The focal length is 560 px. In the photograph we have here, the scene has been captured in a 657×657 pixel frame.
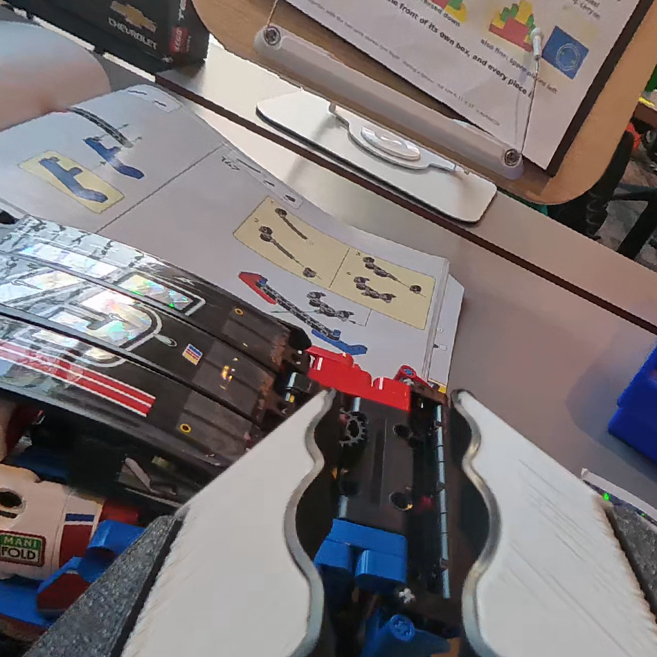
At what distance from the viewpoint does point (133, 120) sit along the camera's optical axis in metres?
0.375

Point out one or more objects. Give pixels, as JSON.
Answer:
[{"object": "lego car", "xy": [23, 408]}]

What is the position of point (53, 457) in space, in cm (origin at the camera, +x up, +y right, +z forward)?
(-3.5, -6.8, 14.6)

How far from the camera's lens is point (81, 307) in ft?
0.530

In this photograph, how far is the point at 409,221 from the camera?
1.588ft

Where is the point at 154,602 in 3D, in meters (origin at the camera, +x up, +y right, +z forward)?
(-0.038, -0.024, 0.074)

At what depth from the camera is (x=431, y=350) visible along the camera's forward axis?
0.335 meters

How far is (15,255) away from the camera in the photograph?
0.173 metres

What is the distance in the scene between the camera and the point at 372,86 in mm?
452

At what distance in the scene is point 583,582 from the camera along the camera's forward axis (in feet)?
0.231

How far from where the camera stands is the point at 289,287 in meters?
0.341
